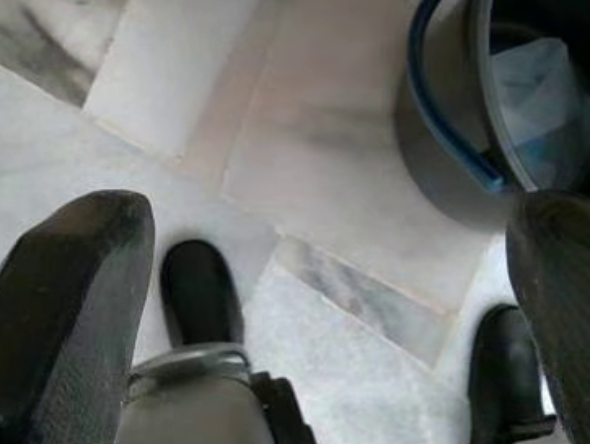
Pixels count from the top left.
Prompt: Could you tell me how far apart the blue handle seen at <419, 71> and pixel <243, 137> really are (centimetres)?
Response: approx. 24.8 centimetres

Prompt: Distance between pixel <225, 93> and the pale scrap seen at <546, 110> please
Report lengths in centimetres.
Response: approx. 32.4 centimetres

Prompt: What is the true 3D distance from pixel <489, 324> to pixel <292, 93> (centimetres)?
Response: approx. 30.2 centimetres

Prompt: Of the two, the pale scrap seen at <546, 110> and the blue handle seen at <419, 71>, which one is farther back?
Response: the pale scrap

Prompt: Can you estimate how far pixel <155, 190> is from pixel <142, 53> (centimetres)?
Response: approx. 13.8 centimetres

